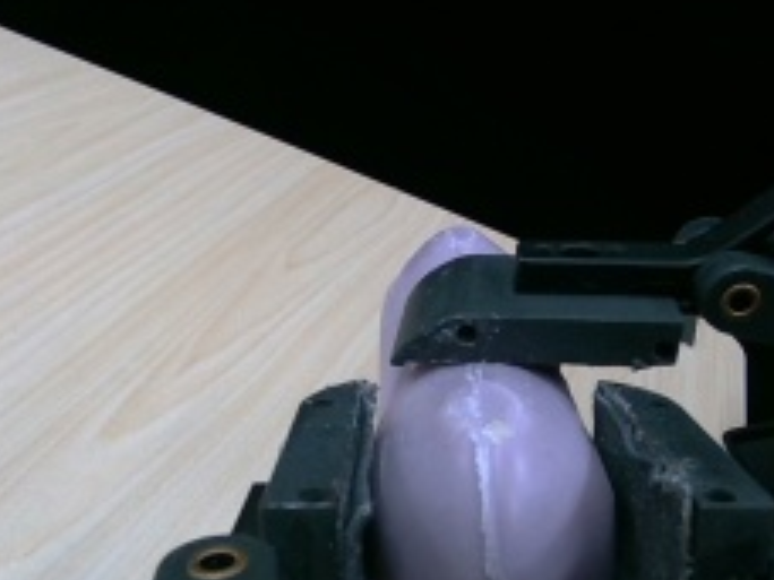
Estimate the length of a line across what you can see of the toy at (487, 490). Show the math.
Actual size ~ 2.8 cm
Edges: (375, 490), (609, 490)
Size in the image = 609 - 375 = 234 px
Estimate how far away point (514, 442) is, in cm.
8.1
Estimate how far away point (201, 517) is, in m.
0.263
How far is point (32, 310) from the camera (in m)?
0.320
